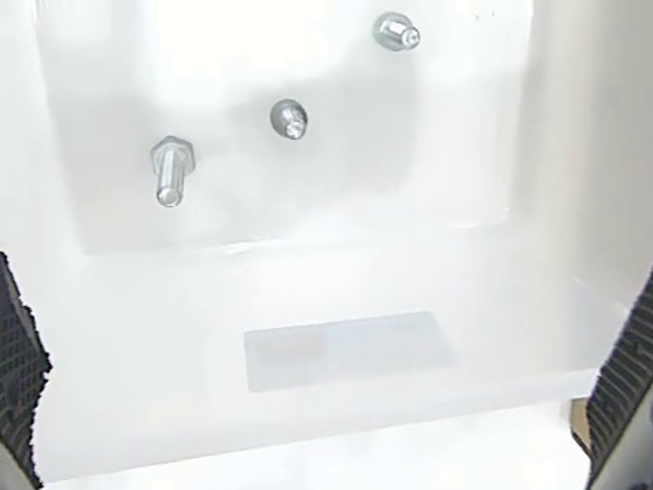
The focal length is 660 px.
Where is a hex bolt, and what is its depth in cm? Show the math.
Location: (174, 161)
Edges: (170, 136), (179, 204)
Size in the image = √((179 − 170)² + (204 − 136)²) = 69 px
Physical size ≈ 2.4 cm
Distance from the camera = focal length × physical size ÷ size in the image = 660 × 2.4 ÷ 69 = 23.0 cm
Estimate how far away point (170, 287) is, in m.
0.251
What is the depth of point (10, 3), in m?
0.204
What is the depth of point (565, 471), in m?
0.328
